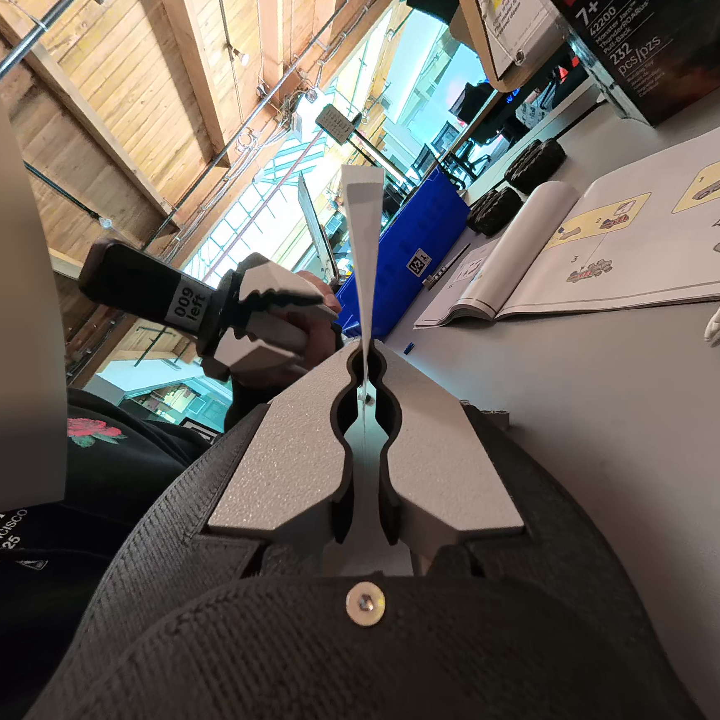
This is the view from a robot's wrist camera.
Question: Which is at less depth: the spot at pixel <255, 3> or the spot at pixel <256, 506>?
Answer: The spot at pixel <256, 506>

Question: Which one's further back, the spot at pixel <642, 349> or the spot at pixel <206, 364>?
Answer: The spot at pixel <206, 364>

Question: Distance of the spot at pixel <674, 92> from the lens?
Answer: About 225 mm

